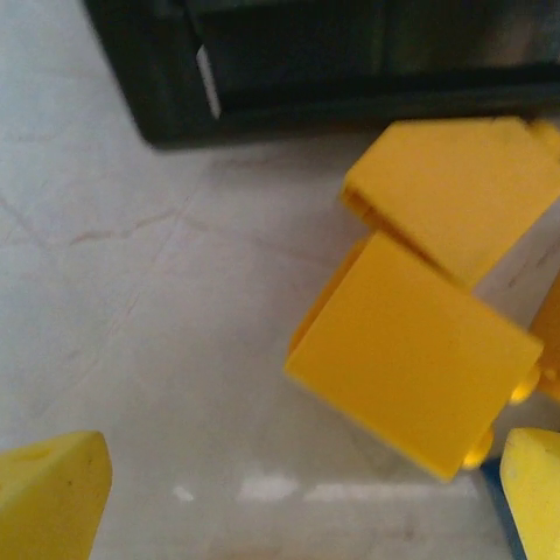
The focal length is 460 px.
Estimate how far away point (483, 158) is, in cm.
8.2
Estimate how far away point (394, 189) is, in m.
0.08
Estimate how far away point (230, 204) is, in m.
0.12
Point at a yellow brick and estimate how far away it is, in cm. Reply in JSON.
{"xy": [397, 347], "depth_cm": 8.4}
